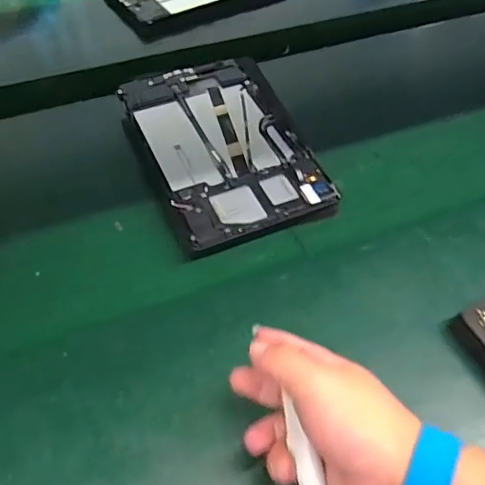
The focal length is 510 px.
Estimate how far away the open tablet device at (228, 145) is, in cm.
52.5
